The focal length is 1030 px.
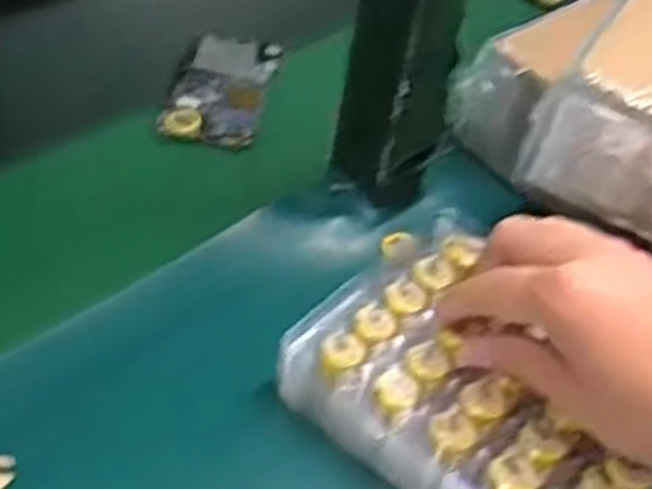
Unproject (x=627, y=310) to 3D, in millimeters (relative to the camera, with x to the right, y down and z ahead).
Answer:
(117, 26, 415)

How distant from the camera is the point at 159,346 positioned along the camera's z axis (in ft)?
1.673

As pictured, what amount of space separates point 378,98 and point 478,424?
192mm

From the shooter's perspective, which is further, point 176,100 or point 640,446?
point 176,100

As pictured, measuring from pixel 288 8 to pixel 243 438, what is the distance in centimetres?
36.9

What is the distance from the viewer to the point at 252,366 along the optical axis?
1.737 ft

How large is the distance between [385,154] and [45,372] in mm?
225

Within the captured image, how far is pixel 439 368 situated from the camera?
489mm

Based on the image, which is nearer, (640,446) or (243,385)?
(640,446)

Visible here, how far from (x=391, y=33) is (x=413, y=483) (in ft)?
0.757

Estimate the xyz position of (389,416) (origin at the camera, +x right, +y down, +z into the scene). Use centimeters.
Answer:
(2.8, 7.8, 46.9)

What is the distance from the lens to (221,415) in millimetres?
502

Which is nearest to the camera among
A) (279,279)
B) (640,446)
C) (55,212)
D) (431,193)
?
(640,446)

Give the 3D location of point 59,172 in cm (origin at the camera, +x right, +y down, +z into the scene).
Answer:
(-18.2, -5.0, 69.0)

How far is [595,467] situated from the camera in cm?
46.1

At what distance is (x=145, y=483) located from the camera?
461 mm

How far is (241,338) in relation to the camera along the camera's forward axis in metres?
0.537

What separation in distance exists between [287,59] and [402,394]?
12.88 inches

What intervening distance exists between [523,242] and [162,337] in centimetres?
18.2

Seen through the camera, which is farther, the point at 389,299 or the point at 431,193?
the point at 431,193

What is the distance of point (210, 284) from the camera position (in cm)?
54.7

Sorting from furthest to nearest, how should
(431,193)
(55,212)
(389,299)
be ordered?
1. (55,212)
2. (431,193)
3. (389,299)

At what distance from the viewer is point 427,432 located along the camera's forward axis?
1.524ft
